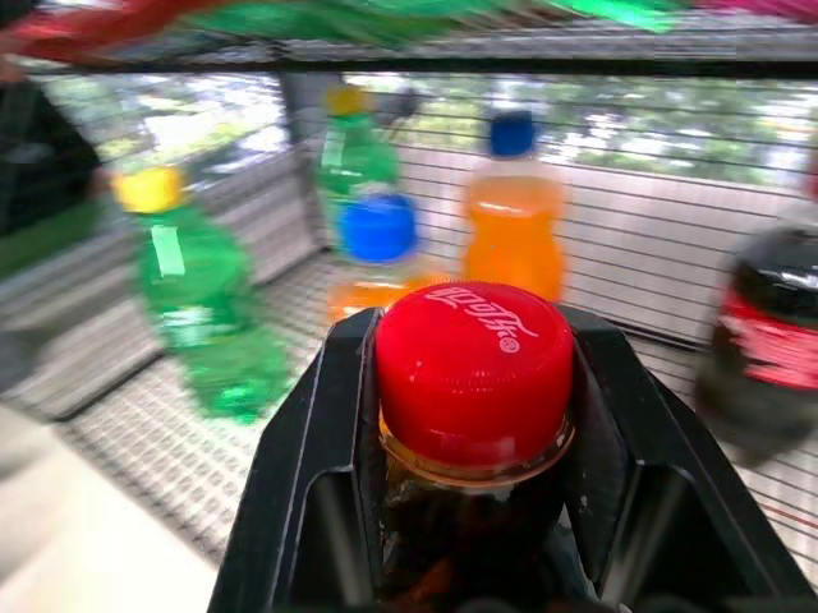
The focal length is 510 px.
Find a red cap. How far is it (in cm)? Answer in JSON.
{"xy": [472, 358], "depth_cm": 7.1}
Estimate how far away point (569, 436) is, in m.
0.074
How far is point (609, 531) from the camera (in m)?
0.063
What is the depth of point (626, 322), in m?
0.369
